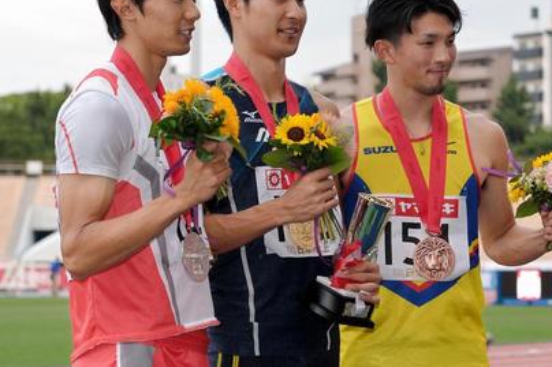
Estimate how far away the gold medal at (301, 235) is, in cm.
729.2
